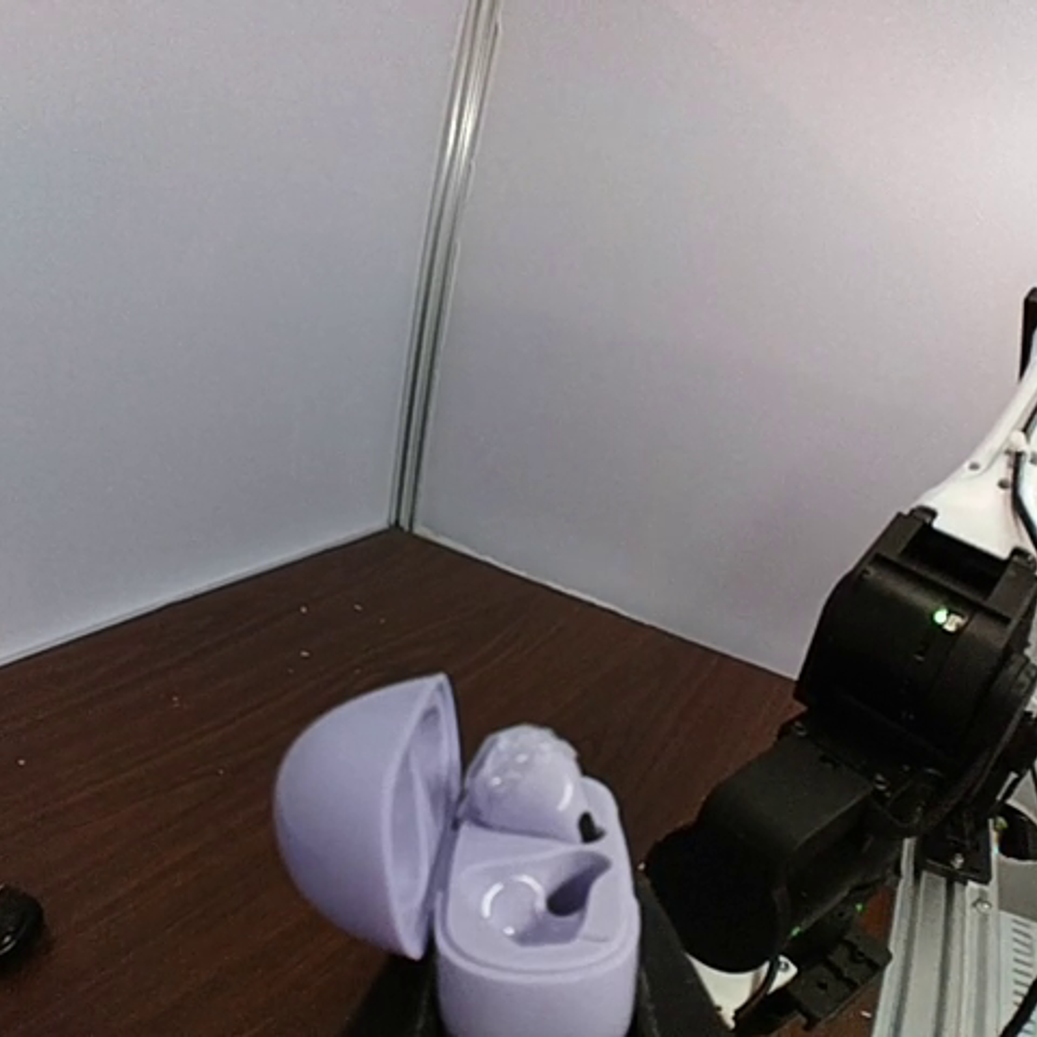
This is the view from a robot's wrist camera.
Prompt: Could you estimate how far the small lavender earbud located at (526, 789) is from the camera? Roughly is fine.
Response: 3 inches

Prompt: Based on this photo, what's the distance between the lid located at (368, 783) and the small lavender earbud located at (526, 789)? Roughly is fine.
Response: 1 inch

